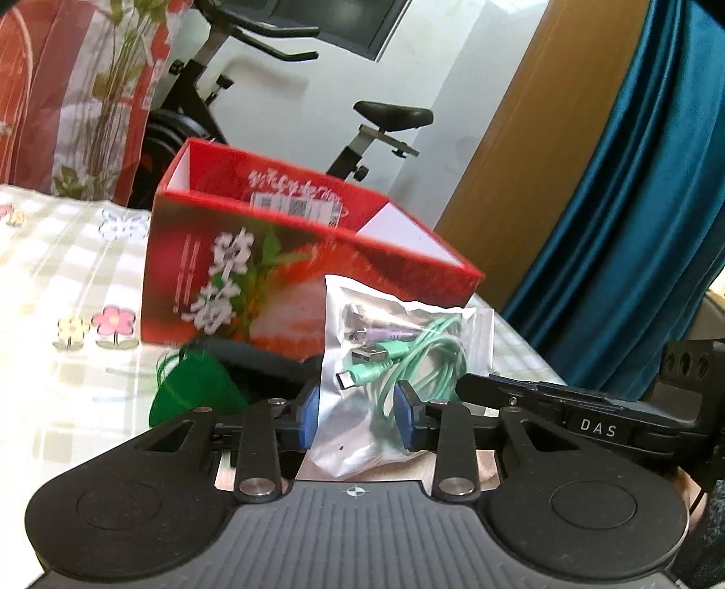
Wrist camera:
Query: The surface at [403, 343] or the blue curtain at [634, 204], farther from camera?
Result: blue curtain at [634, 204]
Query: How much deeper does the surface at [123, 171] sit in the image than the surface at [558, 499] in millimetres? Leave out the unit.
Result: 661
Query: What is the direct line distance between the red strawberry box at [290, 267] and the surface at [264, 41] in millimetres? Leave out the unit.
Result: 1235
